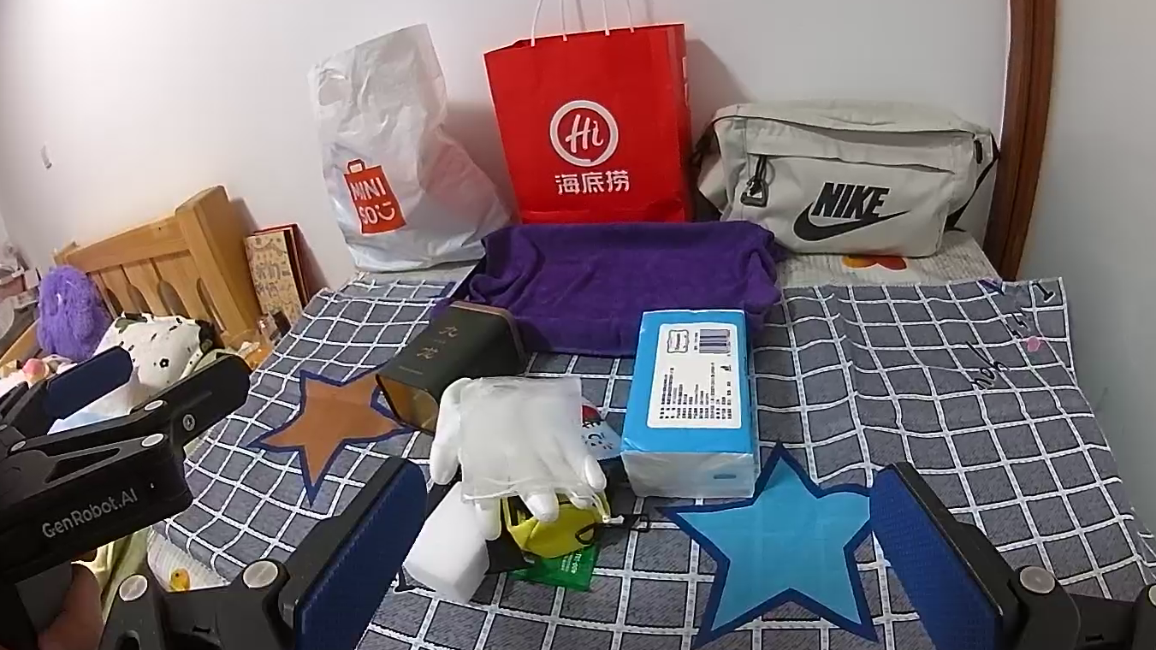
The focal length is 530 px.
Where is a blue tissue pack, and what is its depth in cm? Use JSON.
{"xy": [688, 442], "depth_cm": 33.9}
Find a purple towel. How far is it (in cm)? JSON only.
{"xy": [578, 288], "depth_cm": 60.2}
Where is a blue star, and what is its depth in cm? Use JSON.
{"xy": [788, 543], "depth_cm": 32.0}
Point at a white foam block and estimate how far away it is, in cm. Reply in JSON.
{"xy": [446, 558], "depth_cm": 29.9}
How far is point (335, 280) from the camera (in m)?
0.95
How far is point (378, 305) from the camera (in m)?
0.62
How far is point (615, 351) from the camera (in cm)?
49.8
